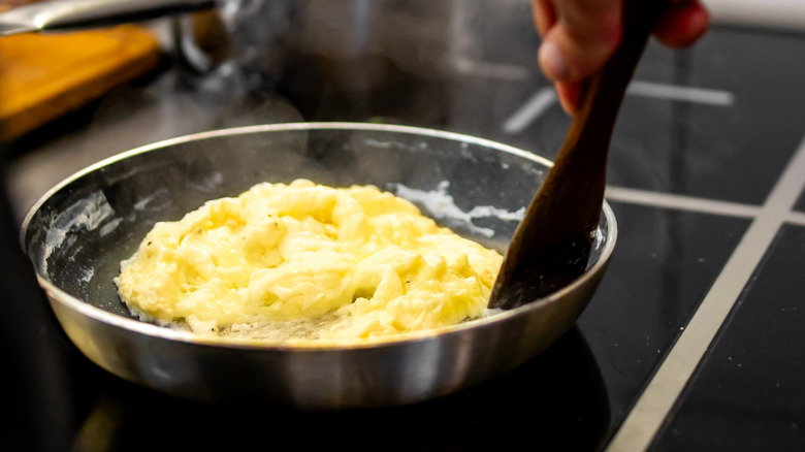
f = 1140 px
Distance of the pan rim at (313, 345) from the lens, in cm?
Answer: 40.6
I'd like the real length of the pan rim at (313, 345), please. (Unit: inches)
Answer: 8.4
